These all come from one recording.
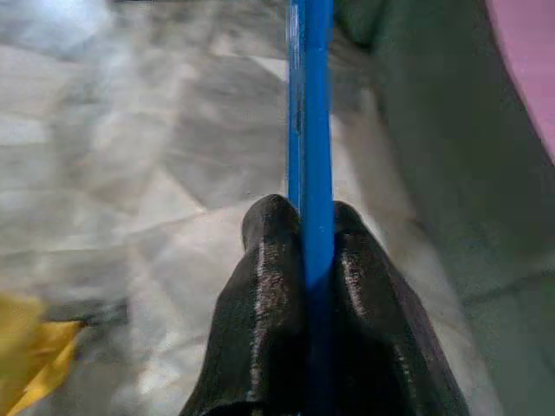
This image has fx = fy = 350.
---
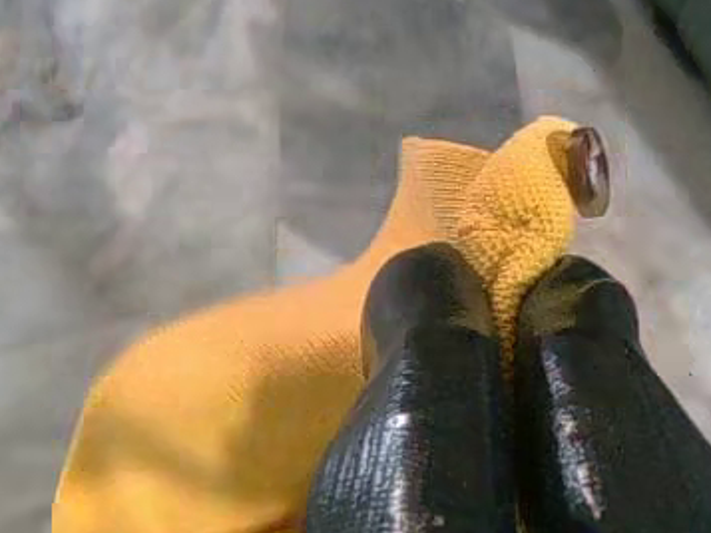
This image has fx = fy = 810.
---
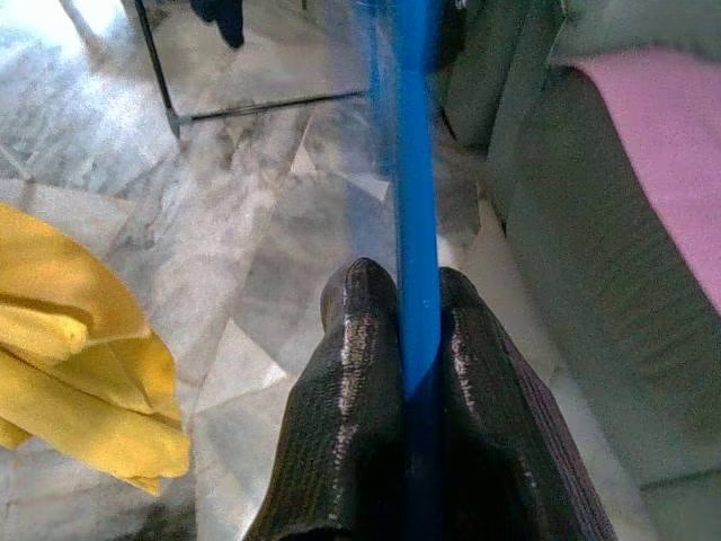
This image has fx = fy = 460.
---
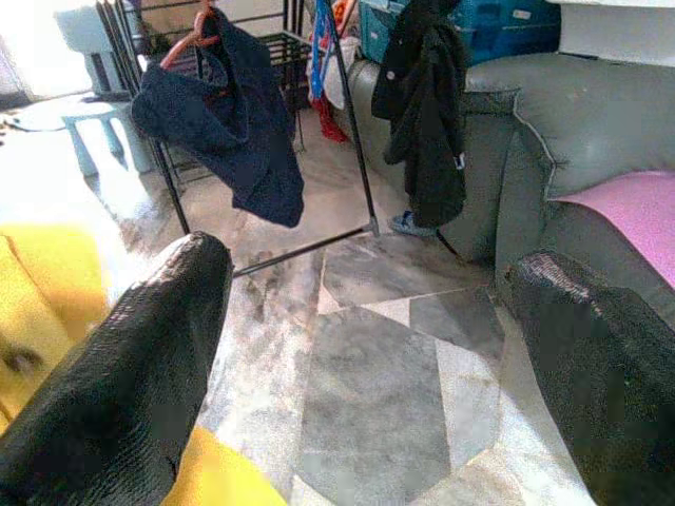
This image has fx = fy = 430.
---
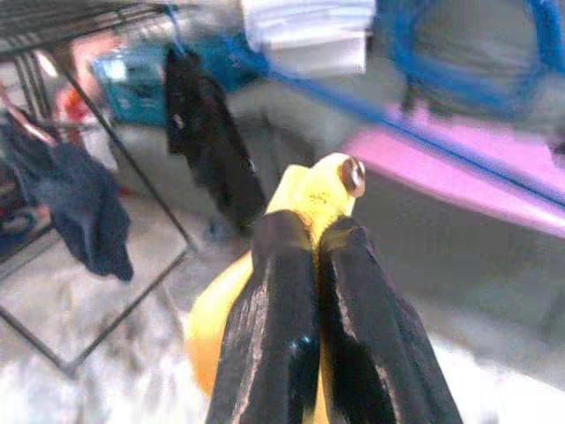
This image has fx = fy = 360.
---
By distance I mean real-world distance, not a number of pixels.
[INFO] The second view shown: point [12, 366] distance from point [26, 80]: 0.324 m
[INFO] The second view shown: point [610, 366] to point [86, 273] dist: 0.820 m
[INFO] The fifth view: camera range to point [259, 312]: 0.062 m
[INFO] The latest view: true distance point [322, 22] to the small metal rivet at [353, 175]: 1.027 m
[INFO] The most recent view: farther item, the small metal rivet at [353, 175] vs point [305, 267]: the small metal rivet at [353, 175]
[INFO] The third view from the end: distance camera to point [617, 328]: 0.629 m
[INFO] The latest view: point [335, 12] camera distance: 0.972 m
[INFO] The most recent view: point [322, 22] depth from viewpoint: 0.983 m
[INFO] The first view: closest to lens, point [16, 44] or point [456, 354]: point [456, 354]
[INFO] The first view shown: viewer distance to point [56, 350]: 0.632 m
